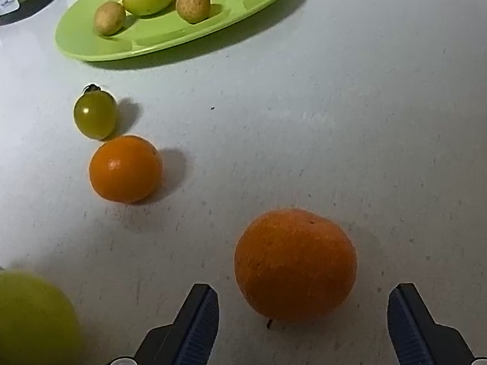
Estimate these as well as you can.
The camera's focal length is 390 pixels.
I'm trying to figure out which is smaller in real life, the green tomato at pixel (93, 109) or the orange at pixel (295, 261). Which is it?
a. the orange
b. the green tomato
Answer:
b. the green tomato
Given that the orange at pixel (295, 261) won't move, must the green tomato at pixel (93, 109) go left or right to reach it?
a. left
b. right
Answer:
b. right
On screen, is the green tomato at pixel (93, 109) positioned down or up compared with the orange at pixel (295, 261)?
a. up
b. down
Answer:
a. up
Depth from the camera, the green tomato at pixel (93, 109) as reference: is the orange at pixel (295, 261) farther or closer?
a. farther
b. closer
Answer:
b. closer
